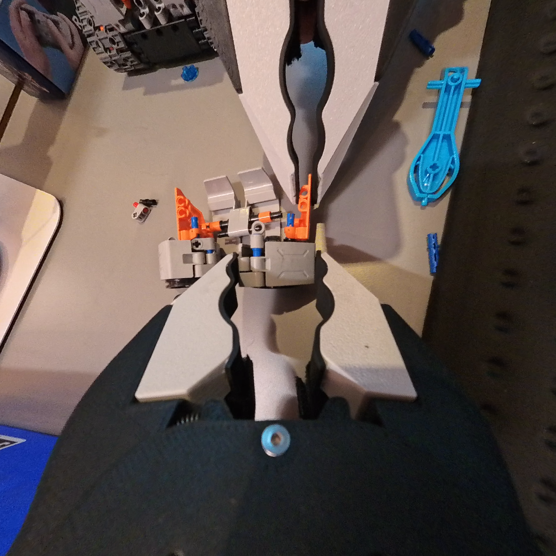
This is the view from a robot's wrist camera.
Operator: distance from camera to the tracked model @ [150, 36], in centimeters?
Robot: 20.1 centimeters.
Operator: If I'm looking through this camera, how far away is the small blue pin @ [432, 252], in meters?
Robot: 0.140 meters.
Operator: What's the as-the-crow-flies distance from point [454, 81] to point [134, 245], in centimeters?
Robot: 26.2 centimeters.
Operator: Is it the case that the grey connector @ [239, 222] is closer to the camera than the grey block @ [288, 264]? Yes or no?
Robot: No.
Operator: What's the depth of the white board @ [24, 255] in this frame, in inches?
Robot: 9.5 inches.
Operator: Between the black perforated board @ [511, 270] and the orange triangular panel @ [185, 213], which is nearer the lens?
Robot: The black perforated board.
